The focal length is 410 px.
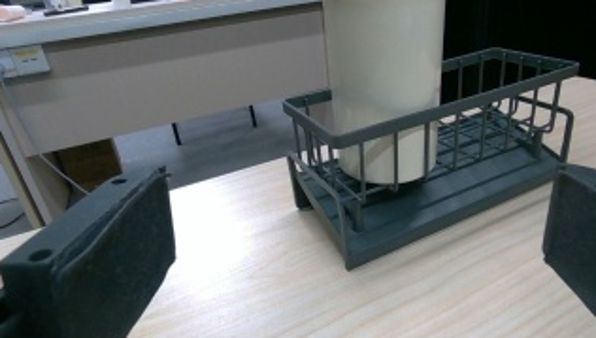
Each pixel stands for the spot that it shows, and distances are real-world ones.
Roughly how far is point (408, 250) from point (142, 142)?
7.141ft

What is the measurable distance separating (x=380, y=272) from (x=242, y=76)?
136.0 centimetres

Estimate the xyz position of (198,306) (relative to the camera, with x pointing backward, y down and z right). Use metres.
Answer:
(-0.280, 0.091, -0.065)

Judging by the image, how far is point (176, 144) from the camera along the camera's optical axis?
219.3 centimetres

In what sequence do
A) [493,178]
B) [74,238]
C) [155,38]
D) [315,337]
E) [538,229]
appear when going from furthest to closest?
[155,38] → [493,178] → [538,229] → [315,337] → [74,238]

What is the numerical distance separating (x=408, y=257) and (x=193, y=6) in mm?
1286

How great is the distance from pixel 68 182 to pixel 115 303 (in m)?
1.895

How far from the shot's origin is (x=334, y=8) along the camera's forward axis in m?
0.251

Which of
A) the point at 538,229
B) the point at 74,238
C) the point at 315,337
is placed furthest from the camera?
the point at 538,229

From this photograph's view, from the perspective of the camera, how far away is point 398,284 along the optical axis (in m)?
0.271

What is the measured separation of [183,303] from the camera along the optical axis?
0.286m

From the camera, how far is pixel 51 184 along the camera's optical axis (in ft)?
5.159

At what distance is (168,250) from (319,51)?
5.327 feet

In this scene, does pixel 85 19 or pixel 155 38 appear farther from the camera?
pixel 155 38

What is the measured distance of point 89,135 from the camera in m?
1.447

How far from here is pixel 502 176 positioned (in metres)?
0.338

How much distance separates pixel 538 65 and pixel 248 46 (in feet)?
4.210

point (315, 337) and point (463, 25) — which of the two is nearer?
point (315, 337)

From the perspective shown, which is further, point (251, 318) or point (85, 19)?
point (85, 19)

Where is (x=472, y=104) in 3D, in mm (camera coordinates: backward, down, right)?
(-278, -45, 123)

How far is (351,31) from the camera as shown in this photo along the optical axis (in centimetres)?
24.8

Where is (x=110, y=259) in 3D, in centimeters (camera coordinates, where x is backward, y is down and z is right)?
(-7.1, 1.5, -3.1)

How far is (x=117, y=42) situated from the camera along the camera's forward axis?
1.338 meters
